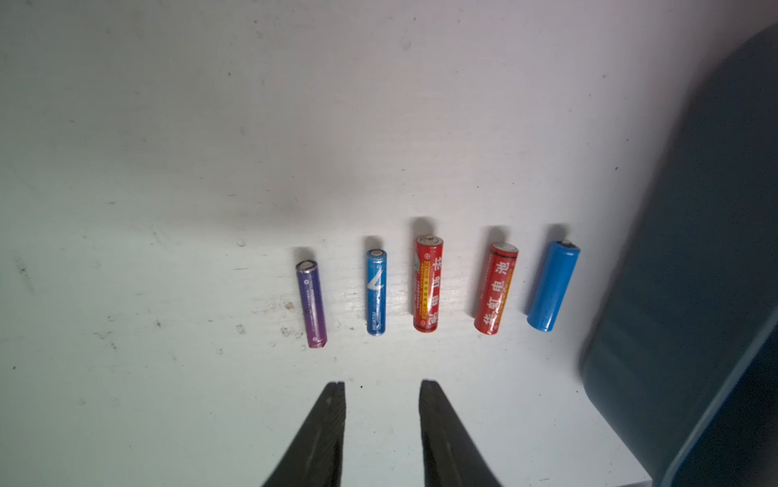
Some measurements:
Input: The slim purple cylindrical battery at column 306, row 268: lateral and vertical shift needed to align the TCP? Round it. Reply in plain English.
Output: Needs 4 centimetres to the left and 2 centimetres up to point at the slim purple cylindrical battery at column 306, row 268.
Input: In the wrist view, how should the gripper be shifted to sit in line with the blue-capped battery at column 563, row 252? Round it. Tell me briefly.
Output: That's 9 centimetres to the right and 2 centimetres up.
Input: Please estimate how far the slim purple cylindrical battery at column 306, row 268 lies ahead of the gripper tips along its pointing axis. Round it. Tell me briefly.
Output: About 4 centimetres along the axis.
Input: What's the depth of the blue-capped battery at column 563, row 252 in this frame? Round it. Tell me briefly.
Output: Depth: 14 centimetres.
